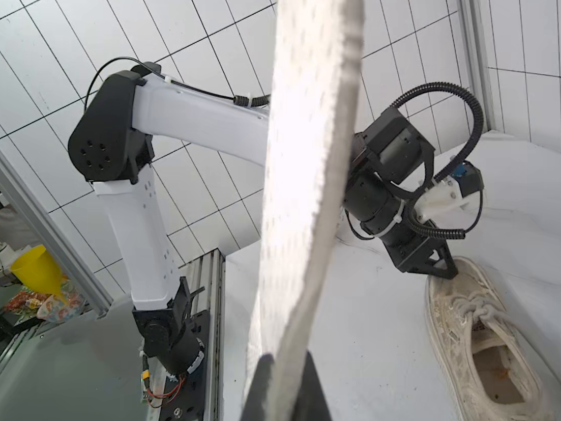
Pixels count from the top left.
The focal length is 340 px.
(1) How far apart are the surface at (453, 281) and the surface at (447, 62) in real space, point to point (m)? Round it.
Solution: 0.53 metres
(2) How far apart are the surface at (297, 383) and the surface at (41, 341) in real space, point to point (m)? Round it.
Solution: 1.03 metres
(3) How far apart are the surface at (79, 48) and the surface at (217, 118) in real space, point to point (m)? Round it.
Solution: 0.46 metres
(4) Given the surface at (217, 118) and the surface at (41, 341), return the one closer to the camera.
Solution: the surface at (217, 118)
